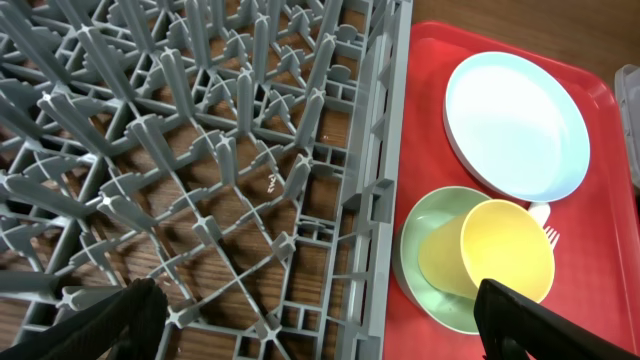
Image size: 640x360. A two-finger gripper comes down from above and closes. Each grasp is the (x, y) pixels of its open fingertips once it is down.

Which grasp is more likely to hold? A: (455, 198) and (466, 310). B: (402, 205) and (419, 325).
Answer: A

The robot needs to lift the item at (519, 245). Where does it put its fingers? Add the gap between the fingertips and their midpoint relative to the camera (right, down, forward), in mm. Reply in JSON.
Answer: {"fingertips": [[467, 198], [498, 308]], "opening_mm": 87, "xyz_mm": [128, 56, 256]}

